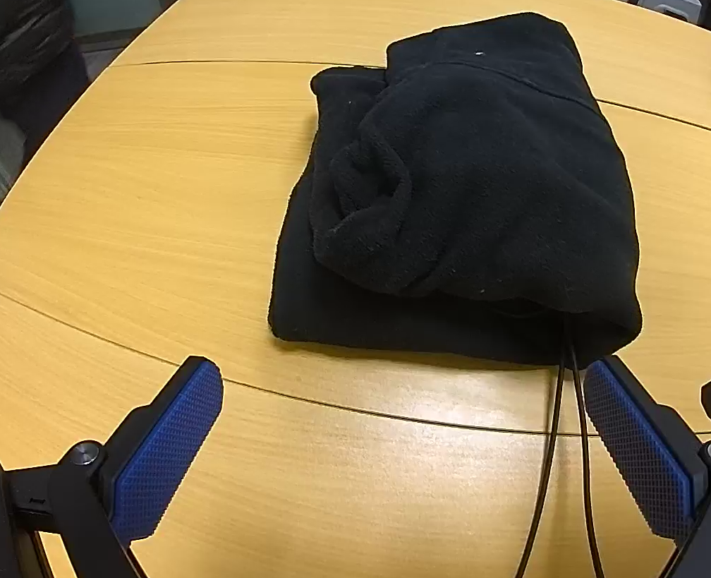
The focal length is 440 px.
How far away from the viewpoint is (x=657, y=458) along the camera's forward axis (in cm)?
6.6

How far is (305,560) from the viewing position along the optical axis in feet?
0.817

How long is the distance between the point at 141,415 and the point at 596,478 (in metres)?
0.290

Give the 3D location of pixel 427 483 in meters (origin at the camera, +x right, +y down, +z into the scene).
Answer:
(0.044, 0.131, 0.269)

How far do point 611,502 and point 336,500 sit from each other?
7.50 inches

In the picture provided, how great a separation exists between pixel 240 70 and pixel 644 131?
0.516 m

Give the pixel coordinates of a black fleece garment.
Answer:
(467, 193)

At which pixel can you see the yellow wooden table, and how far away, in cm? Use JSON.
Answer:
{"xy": [142, 207], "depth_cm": 40.3}

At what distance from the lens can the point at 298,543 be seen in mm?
255

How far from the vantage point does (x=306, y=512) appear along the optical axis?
0.872 ft

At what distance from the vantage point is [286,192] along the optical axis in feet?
1.297

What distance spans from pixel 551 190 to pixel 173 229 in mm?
329

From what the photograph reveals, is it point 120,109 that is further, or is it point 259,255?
point 120,109

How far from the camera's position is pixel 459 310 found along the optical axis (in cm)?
30.5

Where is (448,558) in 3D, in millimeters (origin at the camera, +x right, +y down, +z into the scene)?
(54, 179, 242)

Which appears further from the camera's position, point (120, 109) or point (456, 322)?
point (120, 109)

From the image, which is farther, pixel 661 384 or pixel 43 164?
pixel 43 164

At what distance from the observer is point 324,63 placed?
496 mm

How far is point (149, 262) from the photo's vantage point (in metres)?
0.370
